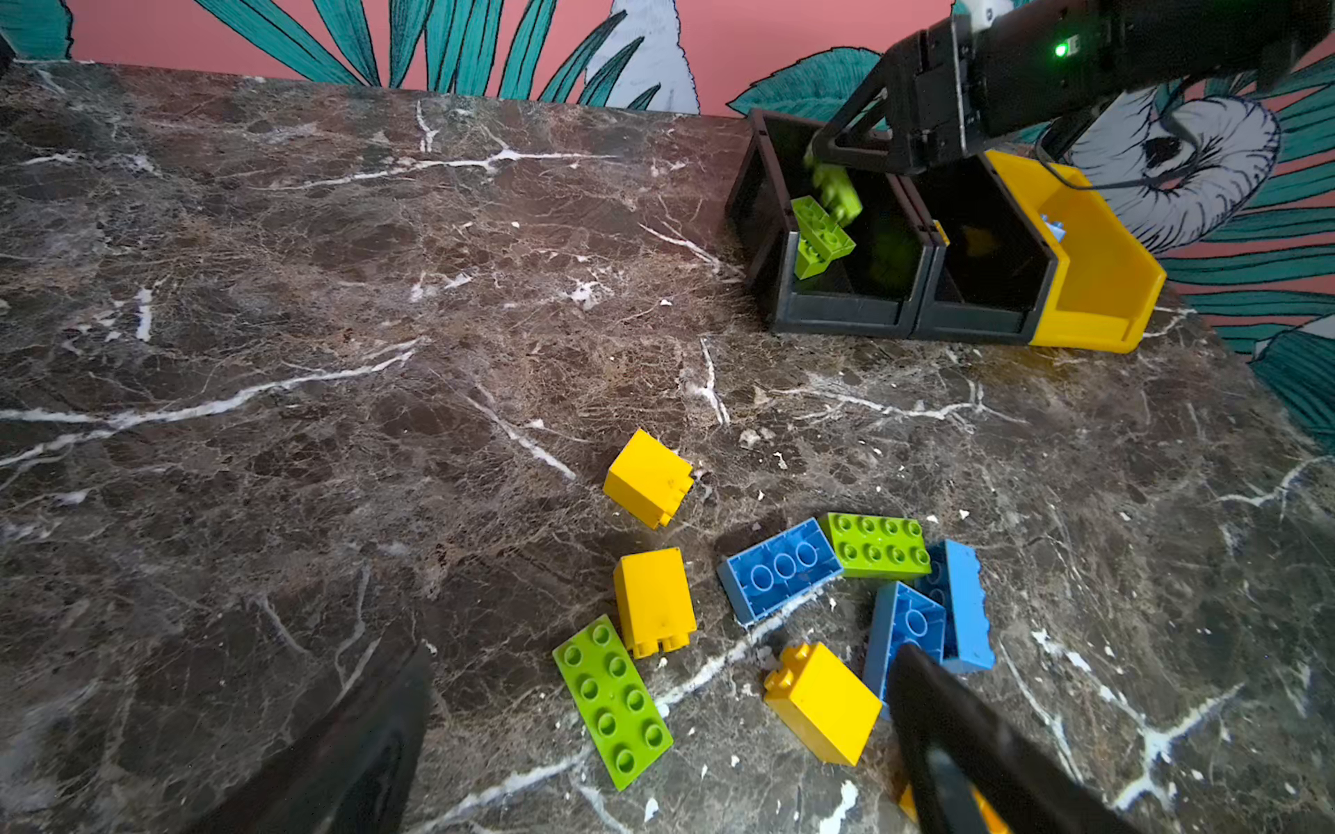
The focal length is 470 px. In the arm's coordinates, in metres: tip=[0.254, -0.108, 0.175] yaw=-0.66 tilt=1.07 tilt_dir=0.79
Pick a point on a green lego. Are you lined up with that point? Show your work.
Green lego: at (614, 702)
Where the gripper would land if lowered vertically: (577, 709)
Offset right in the image: about 0.017 m
Offset up in the image: about 0.003 m
Image right, in the arm's axes = (cos(yaw), sin(yaw)) = (cos(-0.66), sin(-0.66)) = (0.790, -0.613)
Image up, in the arm's axes = (-sin(yaw), cos(yaw)) = (0.613, 0.790)
Move = offset right * image right + offset up * image up = 0.017 * (0.790, -0.613) + 0.003 * (0.613, 0.790) = (0.015, -0.008) m
Target = tip + move = (0.254, -0.108) + (0.015, -0.008) = (0.269, -0.116) m
Distance to move = sqrt(0.015^2 + (-0.008)^2) = 0.017 m
Lined up (within 0.02 m)? 0.017 < 0.02, so yes
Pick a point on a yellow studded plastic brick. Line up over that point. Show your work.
Yellow studded plastic brick: at (646, 484)
Where the gripper would land if lowered vertically: (577, 709)
Offset right in the image: about 0.028 m
Offset up in the image: about 0.100 m
Image right, in the arm's axes = (cos(yaw), sin(yaw)) = (cos(-0.66), sin(-0.66)) = (0.790, -0.613)
Image up, in the arm's axes = (-sin(yaw), cos(yaw)) = (0.613, 0.790)
Move = offset right * image right + offset up * image up = 0.028 * (0.790, -0.613) + 0.100 * (0.613, 0.790) = (0.083, 0.062) m
Target = tip + move = (0.254, -0.108) + (0.083, 0.062) = (0.337, -0.046) m
Distance to move = sqrt(0.083^2 + 0.062^2) = 0.104 m
Lined up to begin with (within 0.02 m)? 0.104 >= 0.02, so no
